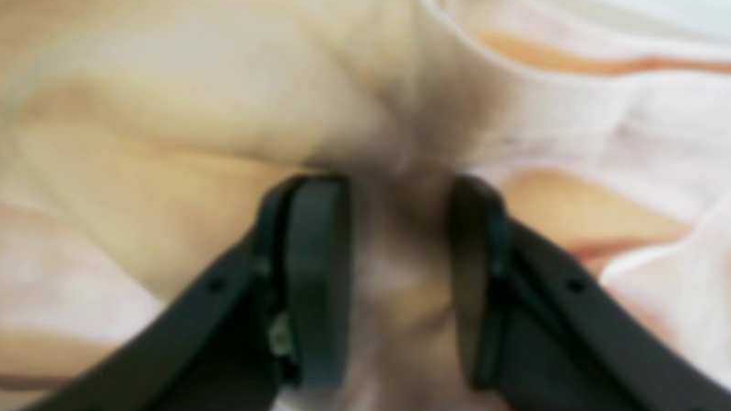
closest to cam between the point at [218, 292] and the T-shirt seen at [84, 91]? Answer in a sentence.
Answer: Between the T-shirt seen at [84, 91] and the point at [218, 292], the nearer to the camera turns out to be the point at [218, 292].
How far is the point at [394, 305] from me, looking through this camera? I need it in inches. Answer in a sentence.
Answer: From the lens, the point at [394, 305] is about 4.7in away.
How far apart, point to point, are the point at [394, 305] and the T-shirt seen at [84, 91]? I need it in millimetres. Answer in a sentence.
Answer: As the crow flies, the point at [394, 305] to the T-shirt seen at [84, 91] is 97mm.
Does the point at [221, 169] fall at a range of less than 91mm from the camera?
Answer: Nope.
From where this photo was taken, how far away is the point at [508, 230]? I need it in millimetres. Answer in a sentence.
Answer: From the viewpoint of this photo, the point at [508, 230] is 91mm away.
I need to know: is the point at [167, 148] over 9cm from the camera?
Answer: Yep.
